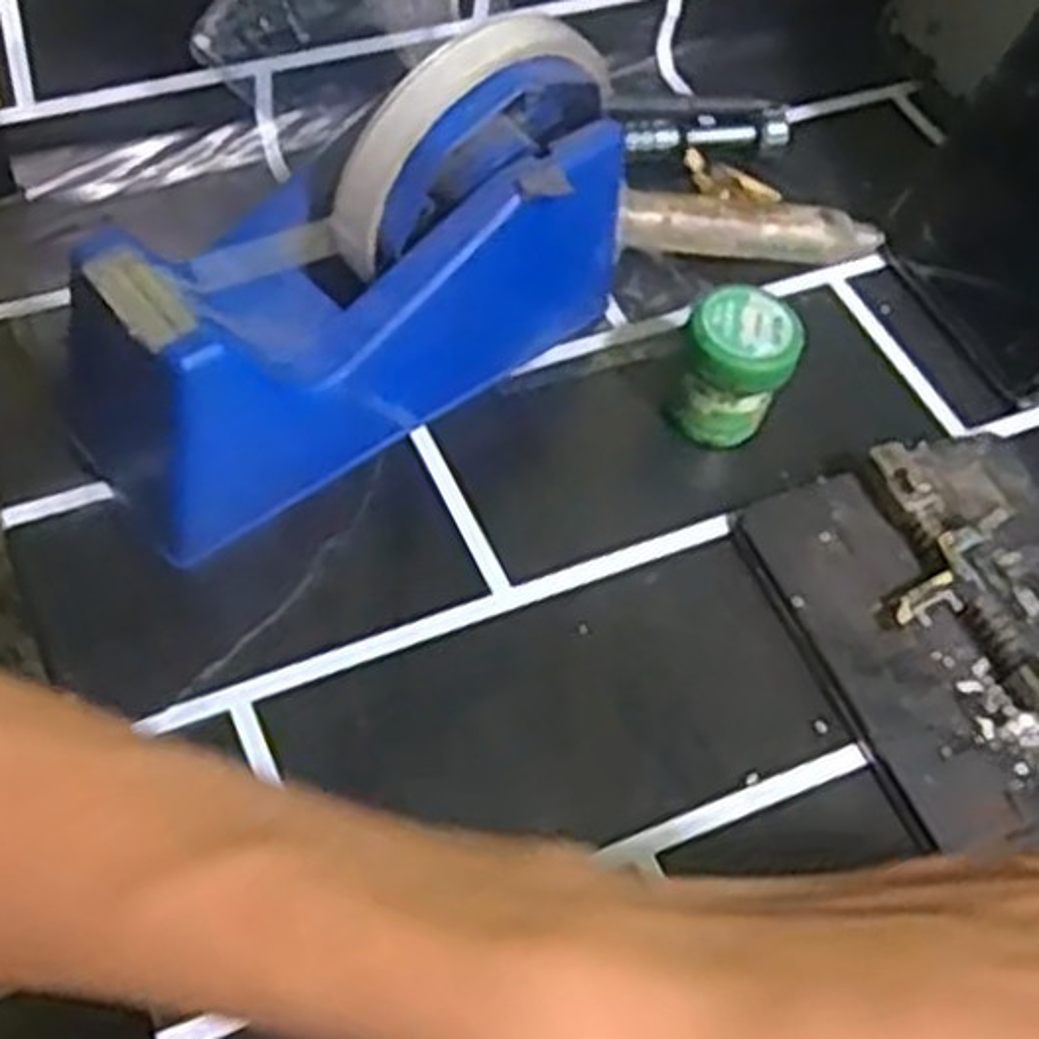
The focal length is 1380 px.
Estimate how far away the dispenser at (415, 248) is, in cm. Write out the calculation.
Opposite edges: (77, 441), (623, 135)
Actual span ≈ 16.7 cm
Span in the image = √((623 − 77)² + (441 − 135)²) = 626 px
Depth = focal length × actual span / span in the image = 1380 × 16.7 / 626 = 36.8 cm
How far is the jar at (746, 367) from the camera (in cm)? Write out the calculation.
Opposite edges: (735, 284), (735, 449)
Actual span ≈ 4.7 cm
Span in the image = 449 − 284 = 165 px
Depth = focal length × actual span / span in the image = 1380 × 4.7 / 165 = 39.3 cm
